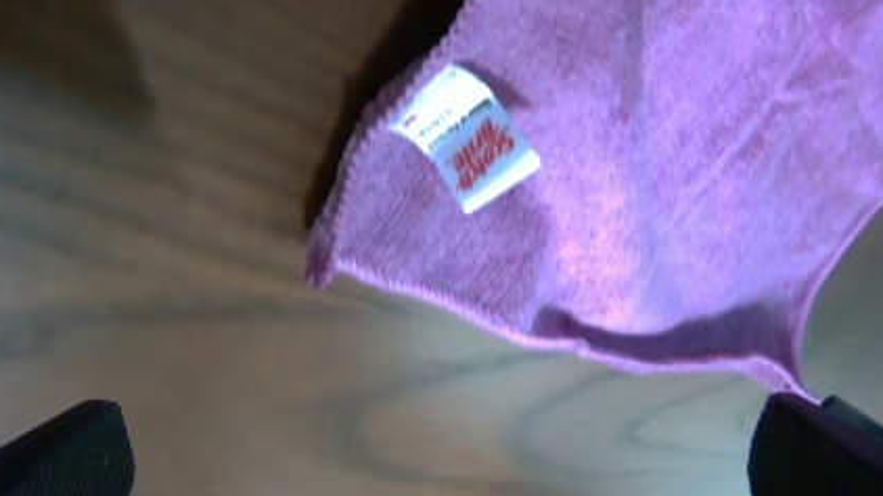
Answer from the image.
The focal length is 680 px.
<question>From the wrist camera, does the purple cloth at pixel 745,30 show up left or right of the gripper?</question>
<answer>Right, judging by the image.</answer>
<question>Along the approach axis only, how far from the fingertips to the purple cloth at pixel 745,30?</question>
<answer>0.121m along the approach axis.</answer>
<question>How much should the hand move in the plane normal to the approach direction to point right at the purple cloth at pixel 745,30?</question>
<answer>Go 0.090m to the right and 0.029m up.</answer>
